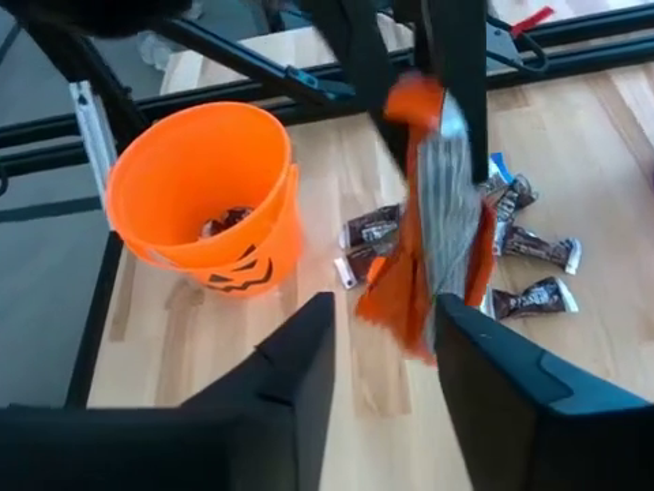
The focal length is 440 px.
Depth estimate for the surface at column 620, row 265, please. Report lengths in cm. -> The surface at column 620, row 265 sits about 35.1 cm away.
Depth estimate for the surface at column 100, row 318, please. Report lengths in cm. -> The surface at column 100, row 318 sits about 43.4 cm away.
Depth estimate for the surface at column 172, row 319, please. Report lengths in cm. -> The surface at column 172, row 319 sits about 41.7 cm away.
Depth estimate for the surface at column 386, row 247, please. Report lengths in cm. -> The surface at column 386, row 247 sits about 39.1 cm away.
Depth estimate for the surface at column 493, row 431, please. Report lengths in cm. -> The surface at column 493, row 431 sits about 7.1 cm away.
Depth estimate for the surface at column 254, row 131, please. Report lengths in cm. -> The surface at column 254, row 131 sits about 38.0 cm away.
